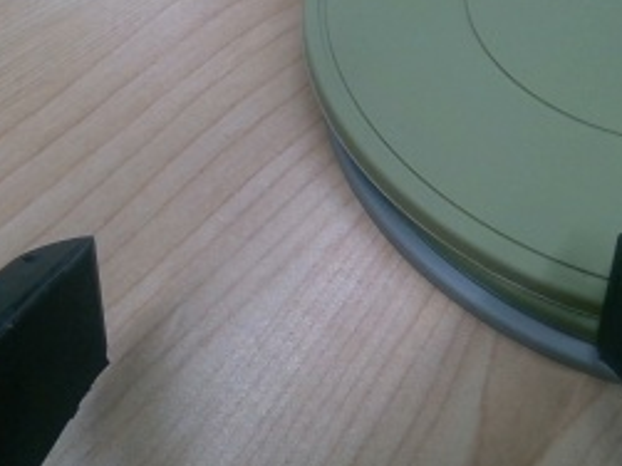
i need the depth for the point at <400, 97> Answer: About 0.121 metres
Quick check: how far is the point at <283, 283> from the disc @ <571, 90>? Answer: About 0.071 metres
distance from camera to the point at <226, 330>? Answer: About 0.109 metres
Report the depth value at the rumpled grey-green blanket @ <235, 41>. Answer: Rumpled grey-green blanket not found
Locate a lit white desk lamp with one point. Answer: No lit white desk lamp in view
